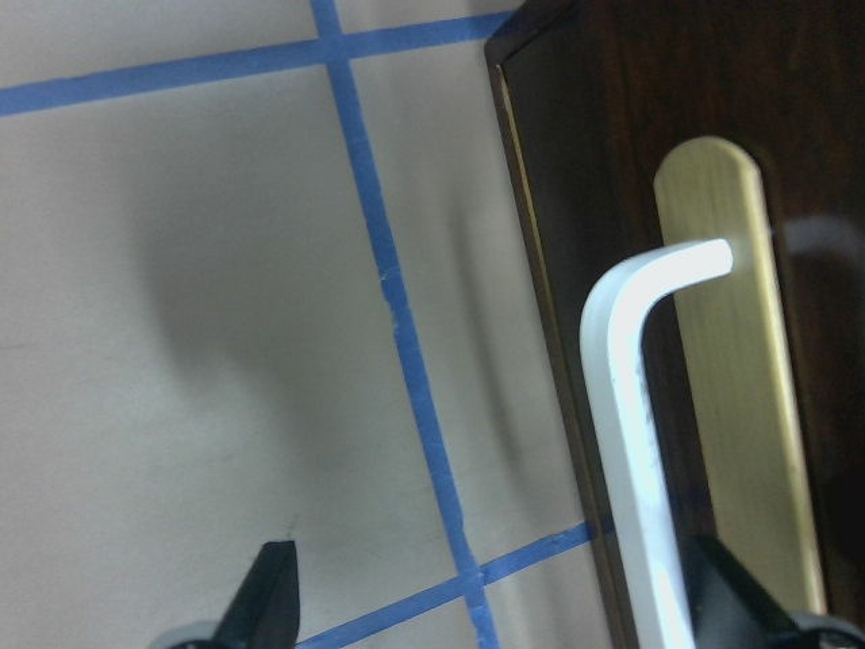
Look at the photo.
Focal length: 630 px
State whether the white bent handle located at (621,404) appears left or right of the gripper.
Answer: The white bent handle located at (621,404)? right.
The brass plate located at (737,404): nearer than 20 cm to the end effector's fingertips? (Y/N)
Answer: Y
